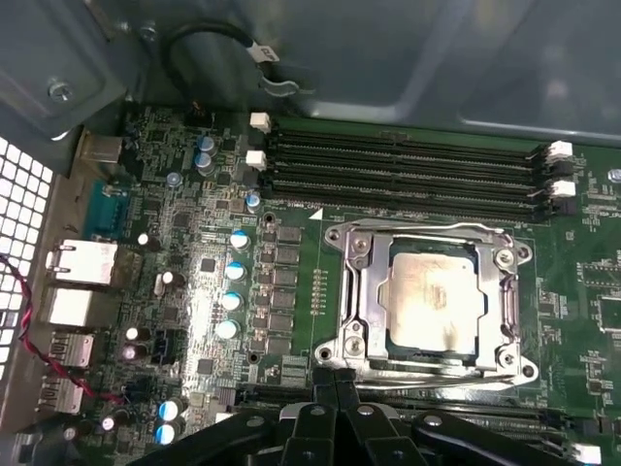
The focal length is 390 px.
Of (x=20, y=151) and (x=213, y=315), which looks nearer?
(x=20, y=151)

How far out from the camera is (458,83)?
17.0 centimetres

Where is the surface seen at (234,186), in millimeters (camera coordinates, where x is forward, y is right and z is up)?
(192, -37, 25)

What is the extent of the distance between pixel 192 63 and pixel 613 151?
0.22 metres

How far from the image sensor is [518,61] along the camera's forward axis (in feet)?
0.50

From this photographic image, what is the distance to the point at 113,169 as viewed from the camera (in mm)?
175

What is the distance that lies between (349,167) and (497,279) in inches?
3.47

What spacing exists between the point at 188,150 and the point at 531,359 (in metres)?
0.20

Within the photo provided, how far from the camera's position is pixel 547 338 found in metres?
0.18

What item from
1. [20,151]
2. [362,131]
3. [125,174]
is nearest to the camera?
[20,151]

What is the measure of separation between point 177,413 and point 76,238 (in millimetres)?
87

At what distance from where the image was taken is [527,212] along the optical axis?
0.19m

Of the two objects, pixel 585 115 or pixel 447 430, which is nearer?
pixel 447 430

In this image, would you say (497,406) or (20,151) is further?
(497,406)

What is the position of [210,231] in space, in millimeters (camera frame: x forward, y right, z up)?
(187, -48, 3)

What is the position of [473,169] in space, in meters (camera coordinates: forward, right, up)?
(0.196, 0.085, 0.035)

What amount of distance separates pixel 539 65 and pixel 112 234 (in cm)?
20.0

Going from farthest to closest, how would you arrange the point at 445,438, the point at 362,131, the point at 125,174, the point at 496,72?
the point at 362,131 > the point at 125,174 > the point at 496,72 > the point at 445,438

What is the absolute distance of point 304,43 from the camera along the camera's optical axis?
0.16m

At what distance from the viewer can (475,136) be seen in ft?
0.66

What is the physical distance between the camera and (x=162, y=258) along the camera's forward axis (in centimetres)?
18.3

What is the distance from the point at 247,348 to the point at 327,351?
3.6 centimetres

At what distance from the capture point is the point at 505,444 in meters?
0.10
